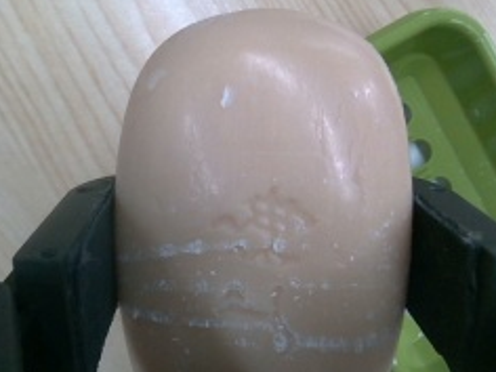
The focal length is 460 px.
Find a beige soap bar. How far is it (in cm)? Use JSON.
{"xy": [263, 169], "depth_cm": 7.5}
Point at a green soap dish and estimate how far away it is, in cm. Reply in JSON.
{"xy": [482, 154], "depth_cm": 18.3}
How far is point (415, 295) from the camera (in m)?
0.088
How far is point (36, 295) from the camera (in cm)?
6.8
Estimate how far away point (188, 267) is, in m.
0.080
